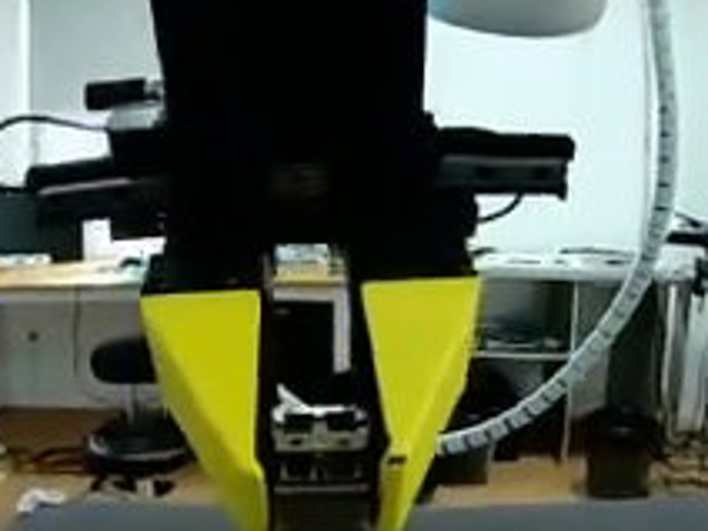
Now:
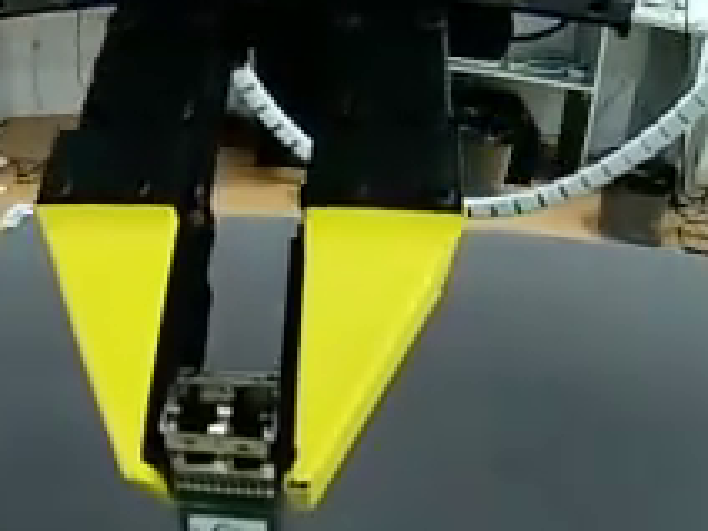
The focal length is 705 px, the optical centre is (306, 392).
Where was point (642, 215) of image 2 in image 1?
[629, 474]
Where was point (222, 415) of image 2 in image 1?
moved
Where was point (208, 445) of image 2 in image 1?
moved
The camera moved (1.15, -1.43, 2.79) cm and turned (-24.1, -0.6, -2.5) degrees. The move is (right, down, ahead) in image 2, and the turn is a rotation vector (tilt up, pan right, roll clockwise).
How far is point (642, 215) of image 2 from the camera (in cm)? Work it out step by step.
Same point in image 1: (629, 474)
Lens distortion: too large to triangulate
Estimated depth ≈ 208.9 cm
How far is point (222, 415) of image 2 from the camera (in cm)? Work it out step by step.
Same point in image 1: it moved, so can't triangulate
Estimated depth ≈ 9.2 cm
